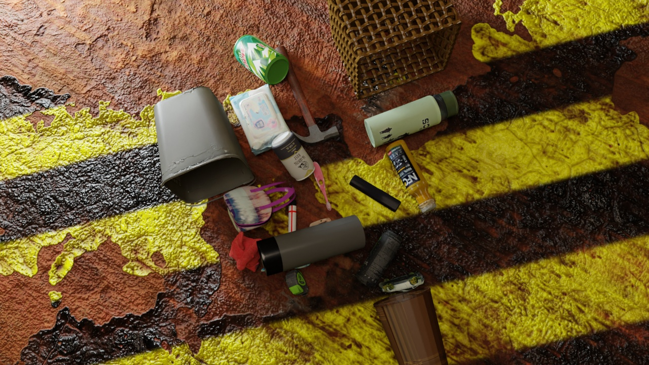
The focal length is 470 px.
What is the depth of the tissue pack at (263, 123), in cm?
120.8
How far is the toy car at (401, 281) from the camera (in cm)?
108.6
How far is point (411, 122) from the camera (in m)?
1.132
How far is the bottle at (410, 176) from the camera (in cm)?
114.4
